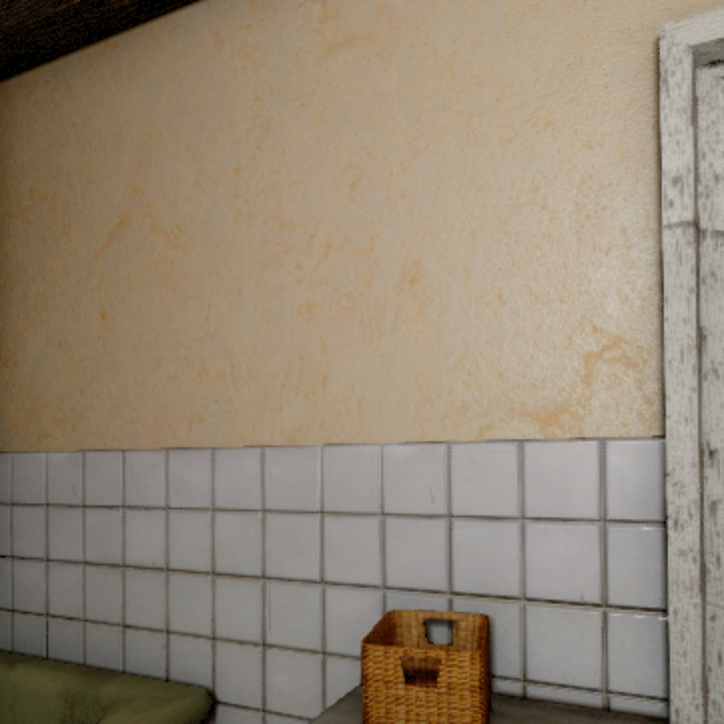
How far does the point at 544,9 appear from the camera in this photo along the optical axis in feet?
5.37

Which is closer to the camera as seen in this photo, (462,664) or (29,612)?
(462,664)

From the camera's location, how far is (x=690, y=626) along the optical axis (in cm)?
125

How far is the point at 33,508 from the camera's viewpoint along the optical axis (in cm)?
210

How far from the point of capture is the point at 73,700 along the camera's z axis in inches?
67.2

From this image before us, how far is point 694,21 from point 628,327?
2.01ft

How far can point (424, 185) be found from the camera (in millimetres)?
1693

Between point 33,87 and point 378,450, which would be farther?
point 33,87

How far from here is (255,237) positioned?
188cm

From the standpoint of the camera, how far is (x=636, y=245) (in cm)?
147

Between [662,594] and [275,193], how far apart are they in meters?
1.41

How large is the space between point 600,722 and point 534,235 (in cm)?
107

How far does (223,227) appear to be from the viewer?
1.93 m

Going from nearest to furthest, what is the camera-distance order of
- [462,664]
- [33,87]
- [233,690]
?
1. [462,664]
2. [233,690]
3. [33,87]

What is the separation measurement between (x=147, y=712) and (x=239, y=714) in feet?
0.96

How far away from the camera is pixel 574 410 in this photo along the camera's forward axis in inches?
57.6

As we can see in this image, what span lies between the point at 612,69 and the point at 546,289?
491 mm

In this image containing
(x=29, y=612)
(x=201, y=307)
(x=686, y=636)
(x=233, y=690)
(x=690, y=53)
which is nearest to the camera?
(x=686, y=636)

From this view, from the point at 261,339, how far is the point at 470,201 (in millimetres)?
657

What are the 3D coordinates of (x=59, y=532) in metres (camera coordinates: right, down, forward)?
(-1.02, 0.58, 2.04)

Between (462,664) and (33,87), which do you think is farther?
(33,87)

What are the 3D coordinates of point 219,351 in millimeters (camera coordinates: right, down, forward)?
(-418, -18, 1877)

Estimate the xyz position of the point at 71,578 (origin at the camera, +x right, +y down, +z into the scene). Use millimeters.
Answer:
(-964, 721, 1996)
